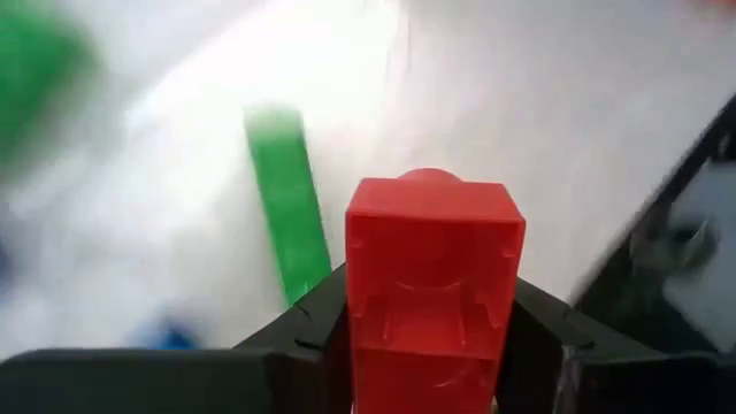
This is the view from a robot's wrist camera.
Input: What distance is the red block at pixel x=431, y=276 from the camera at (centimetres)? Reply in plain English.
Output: The red block at pixel x=431, y=276 sits 7.0 centimetres from the camera.
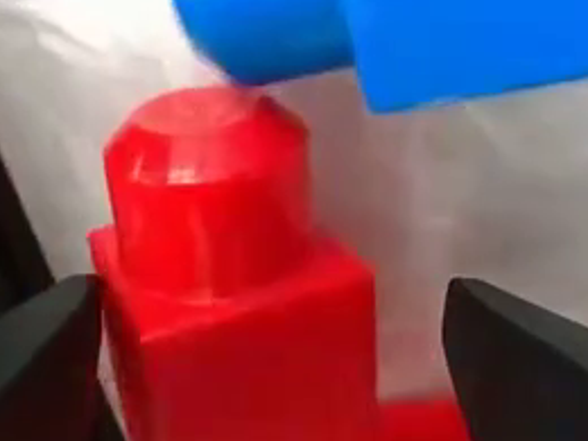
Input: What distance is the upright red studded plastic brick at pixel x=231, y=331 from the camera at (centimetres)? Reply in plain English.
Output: The upright red studded plastic brick at pixel x=231, y=331 sits 9.4 centimetres from the camera.
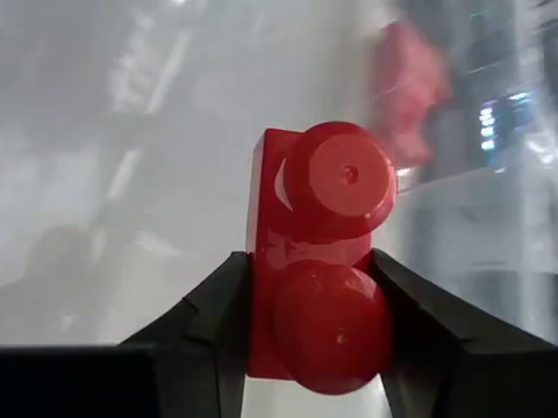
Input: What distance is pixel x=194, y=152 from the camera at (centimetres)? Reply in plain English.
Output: Pixel x=194, y=152 sits 23.2 centimetres from the camera.
